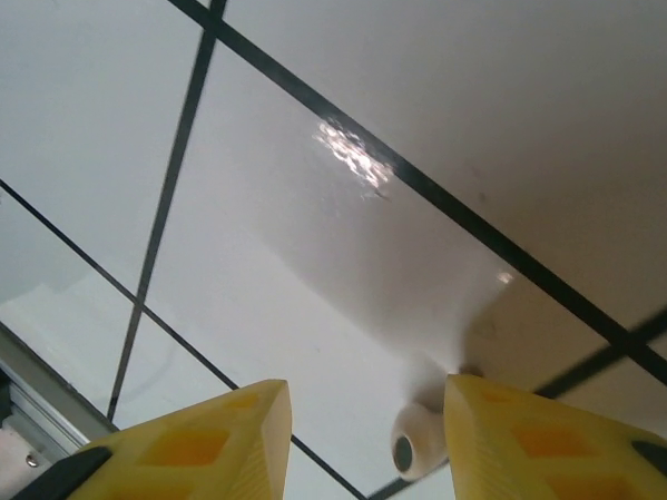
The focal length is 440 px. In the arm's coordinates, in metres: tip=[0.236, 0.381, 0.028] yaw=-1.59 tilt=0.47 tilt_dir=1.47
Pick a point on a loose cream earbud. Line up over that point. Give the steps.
Loose cream earbud: at (414, 447)
Where the gripper would land: (393, 356)
Gap right in the picture ≈ 0.008 m
Gap up in the picture ≈ -0.019 m
Picture right, in the arm's axes = (cos(yaw), sin(yaw)) = (cos(-1.59), sin(-1.59)) = (-0.019, -1.000)
Picture up, in the arm's axes = (-sin(yaw), cos(yaw)) = (1.000, -0.019)
Move = gap right × picture right + gap up × picture up = 0.008 × (-0.019, -1.000) + (-0.019) × (1.000, -0.019) = (-0.019, -0.008) m
New position = tip + move = (0.236, 0.381) + (-0.019, -0.008) = (0.217, 0.373) m
Distance to move = √((-0.019)² + (-0.008)²) = 0.021 m
Lined up before the move (within 0.02 m)? 0.021 ≥ 0.02, so no
